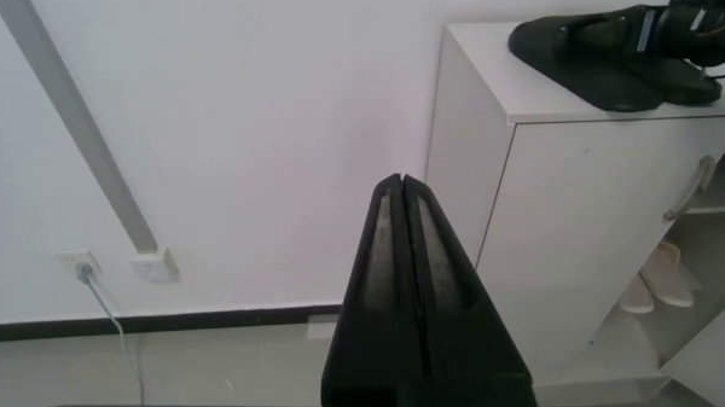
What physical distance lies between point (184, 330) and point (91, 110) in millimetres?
656

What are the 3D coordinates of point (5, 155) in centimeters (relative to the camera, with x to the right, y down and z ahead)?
(-62.6, -8.5, 70.1)

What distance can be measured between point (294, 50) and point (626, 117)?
0.456 metres

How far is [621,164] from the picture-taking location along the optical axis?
1.355ft

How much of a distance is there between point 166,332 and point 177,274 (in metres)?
0.253

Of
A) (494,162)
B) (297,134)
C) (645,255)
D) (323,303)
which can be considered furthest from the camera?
(323,303)

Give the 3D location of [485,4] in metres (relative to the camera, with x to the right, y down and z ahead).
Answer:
(0.182, -0.296, 0.582)

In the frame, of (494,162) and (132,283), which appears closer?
(494,162)

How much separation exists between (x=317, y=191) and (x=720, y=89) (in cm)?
61.3

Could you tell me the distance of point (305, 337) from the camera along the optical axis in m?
1.065

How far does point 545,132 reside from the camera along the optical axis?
0.379m

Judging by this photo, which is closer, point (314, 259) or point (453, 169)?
point (453, 169)

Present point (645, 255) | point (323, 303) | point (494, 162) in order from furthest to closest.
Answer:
point (323, 303) > point (645, 255) > point (494, 162)

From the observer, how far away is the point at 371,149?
0.736 metres

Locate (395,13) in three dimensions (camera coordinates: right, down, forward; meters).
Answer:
(0.049, -0.282, 0.585)

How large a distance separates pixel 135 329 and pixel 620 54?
1.198 m

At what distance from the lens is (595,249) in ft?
1.675

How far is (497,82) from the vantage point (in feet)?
1.414

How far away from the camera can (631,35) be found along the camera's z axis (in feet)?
1.353

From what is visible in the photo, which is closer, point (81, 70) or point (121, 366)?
point (81, 70)

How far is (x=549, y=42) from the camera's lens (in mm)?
460

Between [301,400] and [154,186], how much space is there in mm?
572

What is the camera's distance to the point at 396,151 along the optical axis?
29.31 inches
